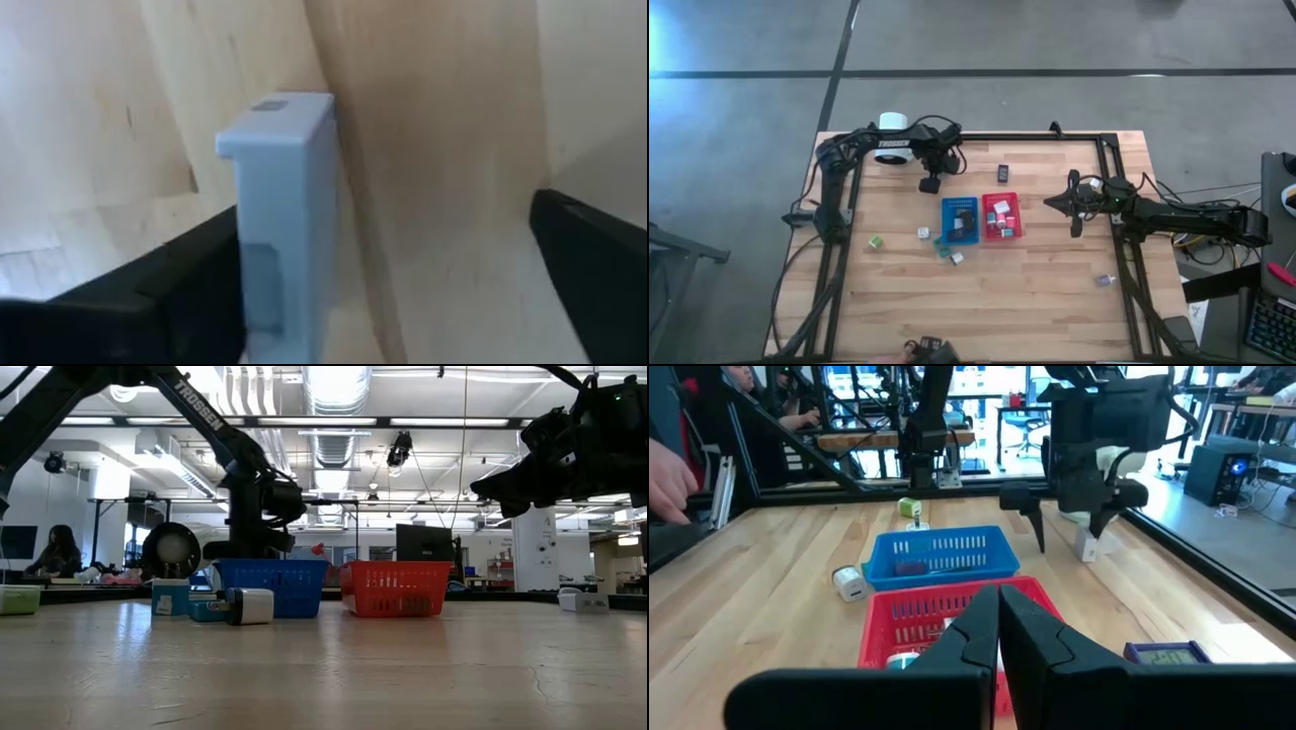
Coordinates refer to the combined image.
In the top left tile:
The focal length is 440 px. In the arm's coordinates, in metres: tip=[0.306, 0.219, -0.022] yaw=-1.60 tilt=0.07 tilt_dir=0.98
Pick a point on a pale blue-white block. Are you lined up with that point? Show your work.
Pale blue-white block: at (278, 226)
Going straight down, the gripper lands at: (409, 207)
Offset right in the picture: about -0.022 m
Offset up in the picture: about 0.016 m, after correcting for the viewing angle (in raw pixels, the point is below the landing spot)
Picture right, in the arm's axes = (cos(yaw), sin(yaw)) = (cos(-1.60), sin(-1.60)) = (-0.029, -1.000)
Picture up, in the arm's axes = (-sin(yaw), cos(yaw)) = (1.000, -0.029)
Move = offset right * picture right + offset up * picture up = -0.022 * (-0.029, -1.000) + 0.016 * (1.000, -0.029) = (0.017, 0.022) m
Goal = tip + move = (0.306, 0.219) + (0.017, 0.022) = (0.323, 0.241) m
Length of the move = sqrt(0.017^2 + 0.022^2) = 0.028 m
Lined up (within 0.02 m)? 0.028 >= 0.02, so no
